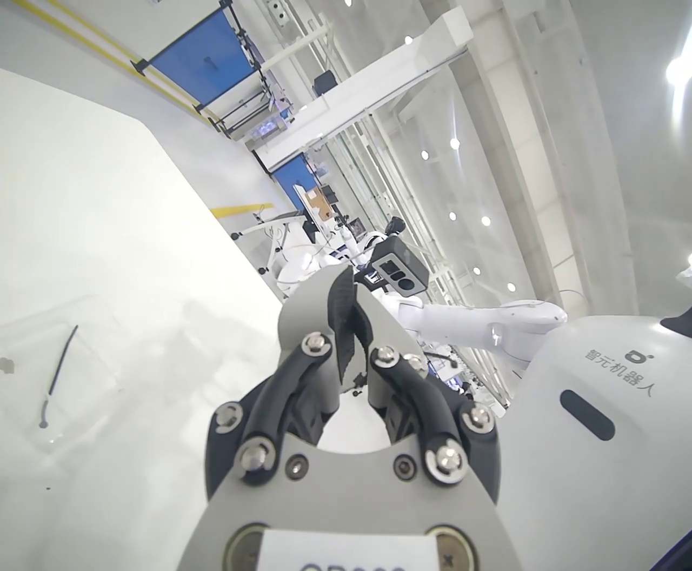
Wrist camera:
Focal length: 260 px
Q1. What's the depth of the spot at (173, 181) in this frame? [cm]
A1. 57.9

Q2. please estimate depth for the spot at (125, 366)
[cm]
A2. 26.3

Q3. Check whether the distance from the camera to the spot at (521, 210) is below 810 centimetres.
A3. yes

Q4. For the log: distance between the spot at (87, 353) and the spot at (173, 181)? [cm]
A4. 48.7

